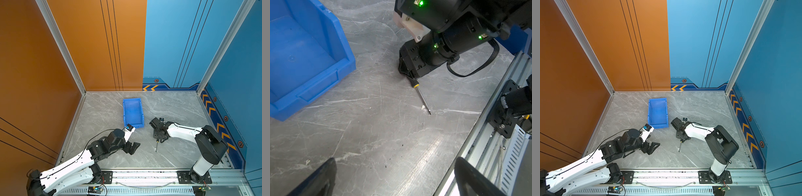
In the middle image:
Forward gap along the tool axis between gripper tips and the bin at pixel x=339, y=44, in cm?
About 17.0 centimeters along the axis.
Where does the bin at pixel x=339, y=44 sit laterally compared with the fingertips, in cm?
Close to 9.8 centimeters left.
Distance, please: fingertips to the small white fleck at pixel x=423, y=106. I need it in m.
It's 0.214 meters.
